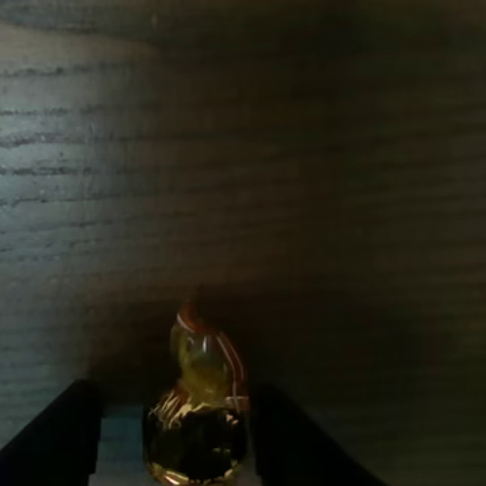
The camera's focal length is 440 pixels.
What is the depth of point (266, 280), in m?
0.092
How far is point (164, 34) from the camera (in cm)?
7.9
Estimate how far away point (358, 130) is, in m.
0.085
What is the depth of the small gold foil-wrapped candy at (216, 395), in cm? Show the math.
True size ≈ 1.5 cm
Endpoints: (163, 394), (247, 397)
Size in pixels = √((247 − 163)² + (397 − 394)²) = 84 px
Depth = focal length × true size / size in pixels = 440 × 1.5 / 84 = 7.9 cm
